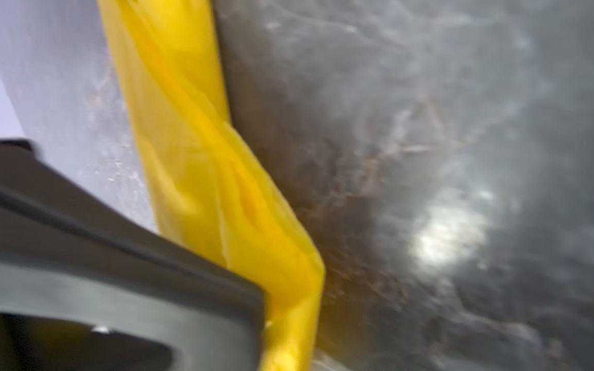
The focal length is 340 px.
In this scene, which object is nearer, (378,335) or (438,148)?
(438,148)

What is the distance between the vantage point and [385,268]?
0.078 meters

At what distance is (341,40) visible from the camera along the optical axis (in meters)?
0.069

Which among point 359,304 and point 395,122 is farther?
point 359,304

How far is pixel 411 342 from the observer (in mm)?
79

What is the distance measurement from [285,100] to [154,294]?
0.166ft

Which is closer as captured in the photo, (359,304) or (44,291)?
(44,291)

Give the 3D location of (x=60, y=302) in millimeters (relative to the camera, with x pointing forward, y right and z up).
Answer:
(58, -41, -19)

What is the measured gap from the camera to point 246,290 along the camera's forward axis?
2.61 inches

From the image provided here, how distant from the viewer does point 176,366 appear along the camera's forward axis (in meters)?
0.063

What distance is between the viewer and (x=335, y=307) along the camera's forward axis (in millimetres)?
96

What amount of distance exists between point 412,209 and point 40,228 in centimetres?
7.1

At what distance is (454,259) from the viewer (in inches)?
2.57

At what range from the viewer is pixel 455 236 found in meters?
0.064

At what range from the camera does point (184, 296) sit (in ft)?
0.197

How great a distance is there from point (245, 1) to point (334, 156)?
0.041m

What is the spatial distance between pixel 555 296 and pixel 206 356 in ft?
0.197

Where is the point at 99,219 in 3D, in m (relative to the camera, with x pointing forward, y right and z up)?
(0.072, -0.042, -0.007)

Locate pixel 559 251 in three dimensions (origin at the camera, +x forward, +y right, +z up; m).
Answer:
(0.053, 0.039, -0.009)

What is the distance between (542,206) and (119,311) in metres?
0.071

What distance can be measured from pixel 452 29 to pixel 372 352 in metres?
0.073
